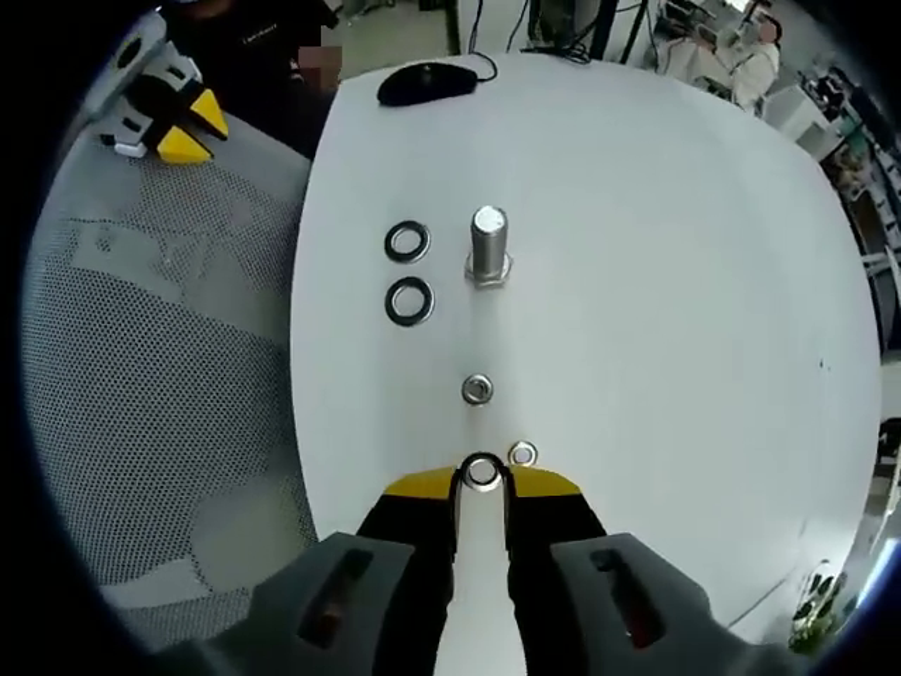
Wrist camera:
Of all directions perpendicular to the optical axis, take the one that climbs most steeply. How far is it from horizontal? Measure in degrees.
12 degrees
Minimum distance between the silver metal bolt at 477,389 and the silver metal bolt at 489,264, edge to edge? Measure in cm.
5.6 cm
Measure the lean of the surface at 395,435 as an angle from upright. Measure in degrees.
90 degrees
